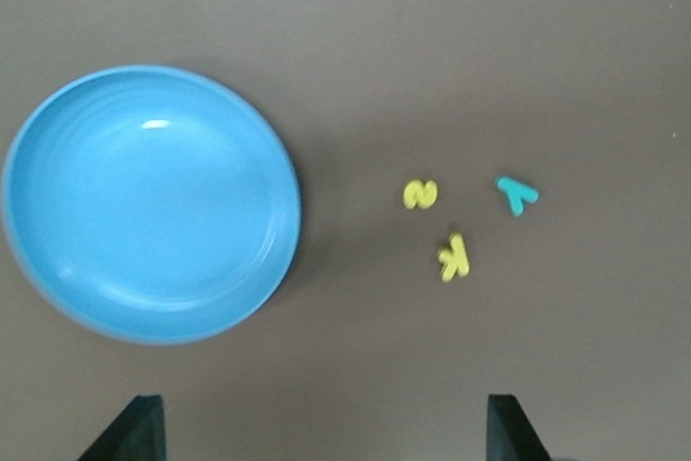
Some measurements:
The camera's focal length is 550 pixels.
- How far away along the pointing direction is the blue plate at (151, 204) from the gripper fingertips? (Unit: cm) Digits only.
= 23.1
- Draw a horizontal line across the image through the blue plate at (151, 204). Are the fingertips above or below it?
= below
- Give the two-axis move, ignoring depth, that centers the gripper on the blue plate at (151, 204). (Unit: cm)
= left by 14.1 / up by 3.9
